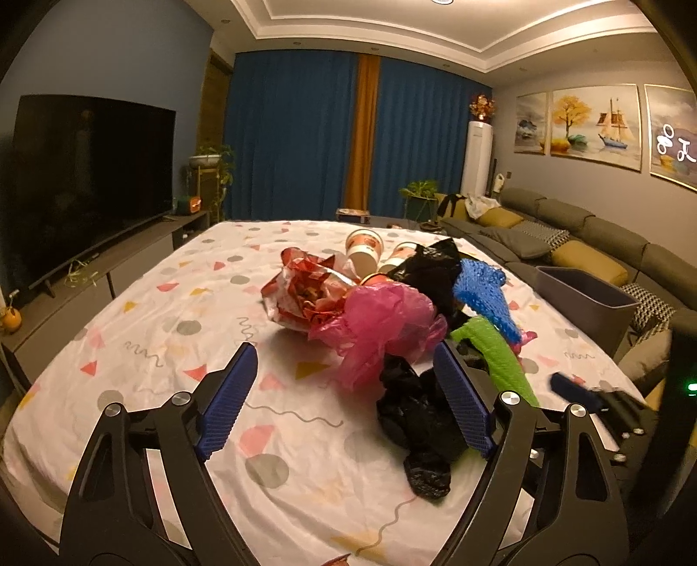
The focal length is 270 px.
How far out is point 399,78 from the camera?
8.685ft

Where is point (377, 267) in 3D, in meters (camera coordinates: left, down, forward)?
(-0.049, -0.016, 0.417)

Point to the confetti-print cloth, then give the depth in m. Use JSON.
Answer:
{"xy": [144, 331], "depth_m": 0.242}

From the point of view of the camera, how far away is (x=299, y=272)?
0.848 feet

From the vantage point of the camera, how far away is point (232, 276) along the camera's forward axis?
39.7 cm

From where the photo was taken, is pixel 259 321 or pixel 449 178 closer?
pixel 259 321

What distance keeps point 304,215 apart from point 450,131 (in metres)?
2.26

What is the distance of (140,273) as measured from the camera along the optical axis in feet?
3.73

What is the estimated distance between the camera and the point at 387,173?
10.415 feet

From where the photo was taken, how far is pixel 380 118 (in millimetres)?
2880

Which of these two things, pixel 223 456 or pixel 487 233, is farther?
pixel 487 233

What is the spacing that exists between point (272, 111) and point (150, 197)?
6.782 ft

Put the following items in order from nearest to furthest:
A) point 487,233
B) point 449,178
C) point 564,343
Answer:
point 564,343 < point 487,233 < point 449,178

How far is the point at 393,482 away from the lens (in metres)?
0.14

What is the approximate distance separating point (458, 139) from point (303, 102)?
2.07 metres

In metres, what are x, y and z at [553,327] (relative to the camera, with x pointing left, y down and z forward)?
(-0.340, 0.082, 0.332)

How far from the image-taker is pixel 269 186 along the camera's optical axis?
3.13m

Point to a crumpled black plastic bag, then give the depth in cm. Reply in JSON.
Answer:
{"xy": [418, 414], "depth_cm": 16.2}

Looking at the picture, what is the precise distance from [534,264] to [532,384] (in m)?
1.77
